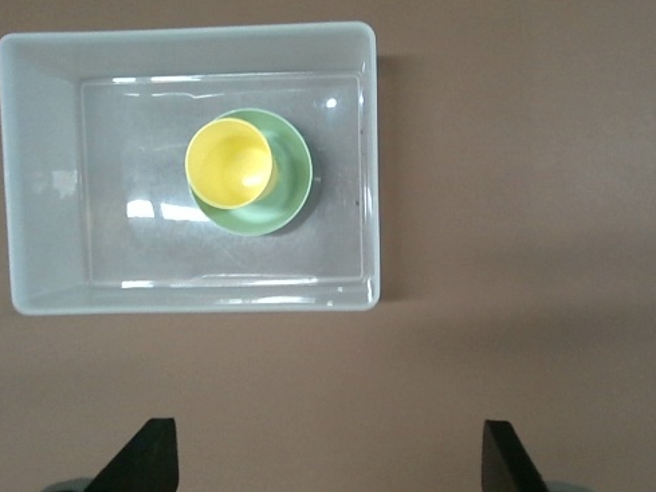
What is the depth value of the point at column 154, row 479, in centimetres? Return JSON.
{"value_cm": 13.7}
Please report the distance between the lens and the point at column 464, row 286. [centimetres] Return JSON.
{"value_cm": 52.9}
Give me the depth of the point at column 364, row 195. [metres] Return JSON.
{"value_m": 0.530}
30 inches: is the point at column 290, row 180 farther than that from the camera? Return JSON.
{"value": false}
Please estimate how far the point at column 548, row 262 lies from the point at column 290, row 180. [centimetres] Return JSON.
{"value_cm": 27.4}
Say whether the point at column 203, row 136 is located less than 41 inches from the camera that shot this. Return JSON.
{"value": true}
